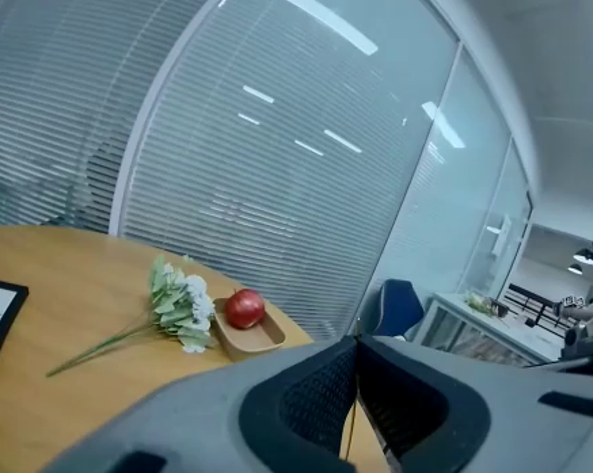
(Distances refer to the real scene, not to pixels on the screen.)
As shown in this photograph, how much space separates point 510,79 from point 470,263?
1.858 meters

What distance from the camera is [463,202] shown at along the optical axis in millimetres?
1098

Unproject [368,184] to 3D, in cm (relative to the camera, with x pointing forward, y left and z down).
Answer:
(84.0, -30.7, -22.9)

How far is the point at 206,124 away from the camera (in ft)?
1.982

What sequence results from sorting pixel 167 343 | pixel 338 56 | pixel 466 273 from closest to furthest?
1. pixel 167 343
2. pixel 338 56
3. pixel 466 273

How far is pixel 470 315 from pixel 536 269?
3.087 m

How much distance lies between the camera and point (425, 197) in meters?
0.952

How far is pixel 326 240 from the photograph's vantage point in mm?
857

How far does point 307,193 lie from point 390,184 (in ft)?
1.354

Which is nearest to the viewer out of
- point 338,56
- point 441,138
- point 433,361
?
point 433,361

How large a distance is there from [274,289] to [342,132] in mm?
689

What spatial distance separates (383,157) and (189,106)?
768 millimetres

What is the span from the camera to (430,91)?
780mm

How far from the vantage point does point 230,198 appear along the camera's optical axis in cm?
69.6

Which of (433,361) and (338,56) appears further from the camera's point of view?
(338,56)

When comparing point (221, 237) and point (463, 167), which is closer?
point (221, 237)

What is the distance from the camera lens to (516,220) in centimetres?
163.3

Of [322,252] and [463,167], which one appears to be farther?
[463,167]

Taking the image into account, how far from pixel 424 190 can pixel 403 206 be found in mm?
175

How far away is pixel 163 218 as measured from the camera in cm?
64.7

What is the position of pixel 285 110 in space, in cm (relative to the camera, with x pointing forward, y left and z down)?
(65.7, 5.3, -43.4)

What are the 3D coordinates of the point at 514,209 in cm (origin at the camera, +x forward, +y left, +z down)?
(152.9, -249.7, -32.8)

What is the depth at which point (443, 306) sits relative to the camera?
1151 millimetres
